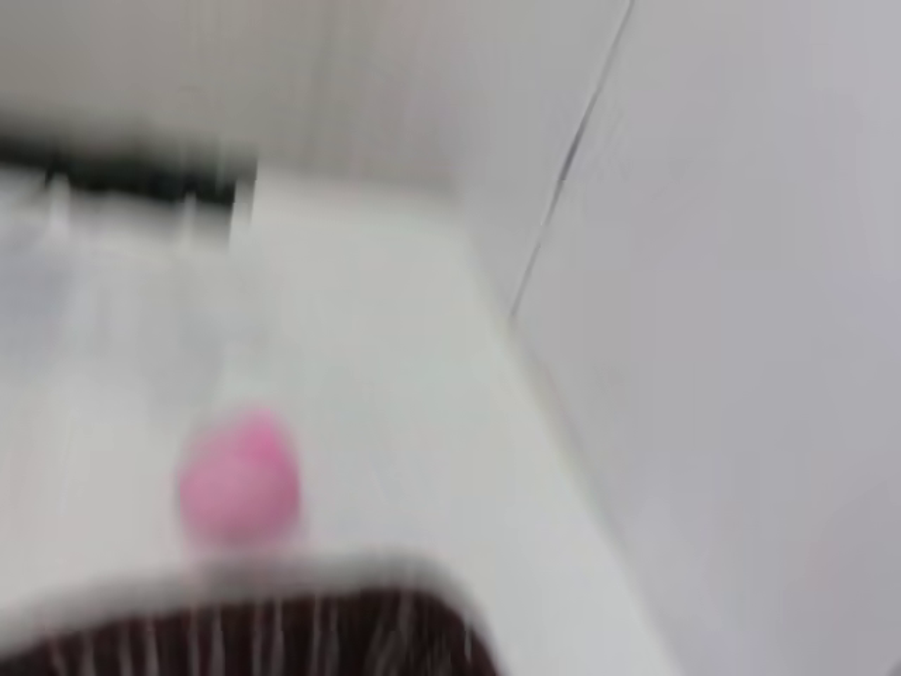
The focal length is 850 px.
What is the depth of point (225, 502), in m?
0.46
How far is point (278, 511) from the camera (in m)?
0.48
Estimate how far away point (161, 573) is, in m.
0.45
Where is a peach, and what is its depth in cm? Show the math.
Position in the image: (241, 480)
Opposite edges: (177, 484), (299, 474)
Size in pixels = sqrt((299 - 177)^2 + (484 - 474)^2) = 122 px
True size ≈ 6.8 cm
Distance = focal length * true size / size in pixels = 850 * 6.8 / 122 = 47.4 cm
